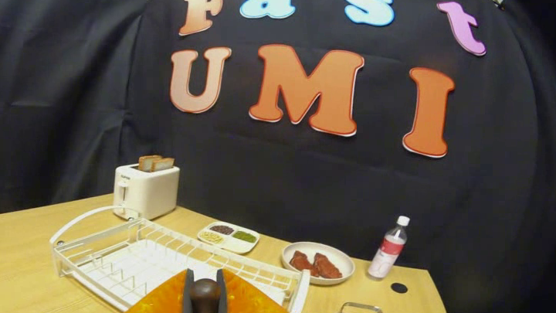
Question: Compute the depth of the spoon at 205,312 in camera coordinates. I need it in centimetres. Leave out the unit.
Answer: 9.7

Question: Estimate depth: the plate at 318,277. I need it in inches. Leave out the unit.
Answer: 19.9

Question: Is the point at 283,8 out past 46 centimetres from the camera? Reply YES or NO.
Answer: YES

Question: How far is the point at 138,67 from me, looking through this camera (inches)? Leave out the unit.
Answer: 39.7

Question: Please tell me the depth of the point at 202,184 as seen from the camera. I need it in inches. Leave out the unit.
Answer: 34.7

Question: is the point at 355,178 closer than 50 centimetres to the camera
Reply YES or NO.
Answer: NO

